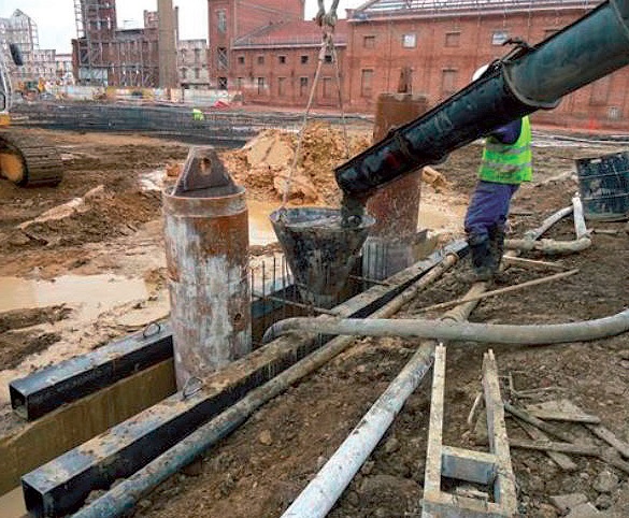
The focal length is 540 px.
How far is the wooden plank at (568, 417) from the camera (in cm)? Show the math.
Edges: (530, 413), (600, 420)
Real size ≈ 37.5 cm
Size in pixels = √((600 − 530)² + (420 − 413)²) = 70 px
Distance from the camera = focal length × real size / size in pixels = 540 × 37.5 / 70 = 289.3 cm
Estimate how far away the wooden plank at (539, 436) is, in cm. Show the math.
Edges: (519, 421), (573, 471)
Real size ≈ 35.8 cm
Size in pixels = √((573 − 519)² + (471 − 421)²) = 74 px
Distance from the camera = focal length × real size / size in pixels = 540 × 35.8 / 74 = 261.2 cm
